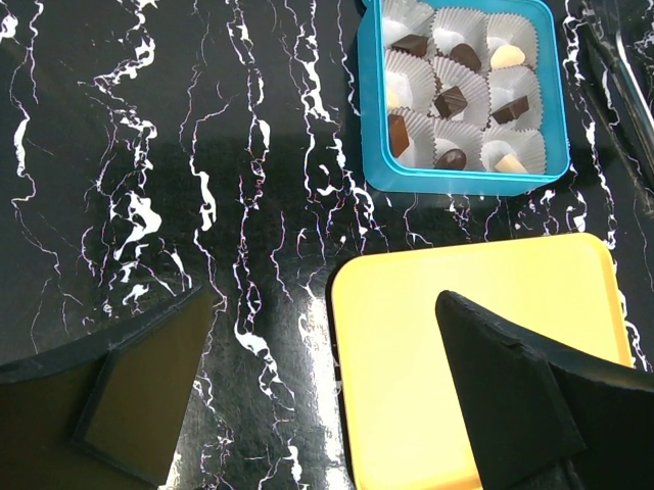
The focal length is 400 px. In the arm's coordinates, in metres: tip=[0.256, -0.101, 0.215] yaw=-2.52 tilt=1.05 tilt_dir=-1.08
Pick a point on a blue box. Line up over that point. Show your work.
Blue box: at (386, 176)
Where the gripper would land: (272, 308)
Offset right in the picture ≈ 0.091 m
Offset up in the picture ≈ 0.115 m
Picture right, in the arm's axes = (cos(yaw), sin(yaw)) = (cos(-2.52), sin(-2.52)) = (-0.813, -0.582)
Picture up, in the arm's axes = (-sin(yaw), cos(yaw)) = (0.582, -0.813)
Move = offset right × picture right + offset up × picture up = 0.091 × (-0.813, -0.582) + 0.115 × (0.582, -0.813) = (-0.007, -0.146) m
Goal = tip + move = (0.256, -0.101) + (-0.007, -0.146) = (0.249, -0.247) m
Length of the move = √((-0.007)² + (-0.146)²) = 0.146 m
Lined up before the move (within 0.02 m)? 0.146 ≥ 0.02, so no
